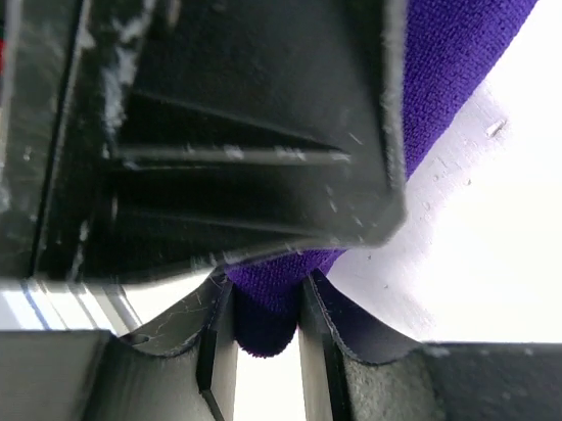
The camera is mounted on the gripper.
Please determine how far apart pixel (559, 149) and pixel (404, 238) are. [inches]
~2.3 inches
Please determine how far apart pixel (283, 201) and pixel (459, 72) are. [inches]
~2.7 inches
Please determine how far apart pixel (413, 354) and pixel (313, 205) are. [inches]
~1.9 inches
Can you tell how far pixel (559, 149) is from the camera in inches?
~5.1 inches
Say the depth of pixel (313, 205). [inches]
~3.2 inches
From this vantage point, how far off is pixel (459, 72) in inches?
~4.4 inches
